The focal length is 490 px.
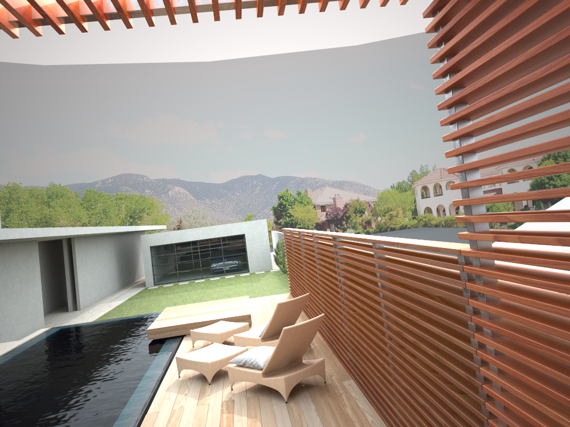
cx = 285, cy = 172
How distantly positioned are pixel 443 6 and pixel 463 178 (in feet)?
2.93

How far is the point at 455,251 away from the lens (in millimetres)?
2623

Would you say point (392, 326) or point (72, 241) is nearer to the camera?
point (392, 326)

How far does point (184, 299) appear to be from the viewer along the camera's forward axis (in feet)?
63.4

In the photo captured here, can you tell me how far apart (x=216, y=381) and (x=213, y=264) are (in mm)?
20563

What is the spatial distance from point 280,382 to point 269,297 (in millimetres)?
7615

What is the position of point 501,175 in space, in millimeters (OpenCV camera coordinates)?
(915, 13, 2075)

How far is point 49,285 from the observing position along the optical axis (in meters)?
20.9

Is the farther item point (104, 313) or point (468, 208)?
point (104, 313)

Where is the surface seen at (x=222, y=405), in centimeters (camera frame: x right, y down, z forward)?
(-71, 266, 560)

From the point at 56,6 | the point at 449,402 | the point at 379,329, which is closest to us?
the point at 56,6

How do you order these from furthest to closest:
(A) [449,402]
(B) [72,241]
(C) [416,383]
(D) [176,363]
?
1. (B) [72,241]
2. (D) [176,363]
3. (C) [416,383]
4. (A) [449,402]

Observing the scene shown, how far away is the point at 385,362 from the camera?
173 inches

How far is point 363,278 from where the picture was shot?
499 cm

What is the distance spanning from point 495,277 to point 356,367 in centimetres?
390

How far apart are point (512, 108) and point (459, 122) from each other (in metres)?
0.57

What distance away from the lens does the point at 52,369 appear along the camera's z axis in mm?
8301

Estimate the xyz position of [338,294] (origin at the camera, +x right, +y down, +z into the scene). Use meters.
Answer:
(0.68, 1.56, 6.27)

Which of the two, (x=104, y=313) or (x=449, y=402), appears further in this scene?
(x=104, y=313)

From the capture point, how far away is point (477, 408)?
262cm

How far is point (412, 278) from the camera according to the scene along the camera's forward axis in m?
3.47

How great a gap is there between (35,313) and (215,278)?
11.0m

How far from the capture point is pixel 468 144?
7.66 ft
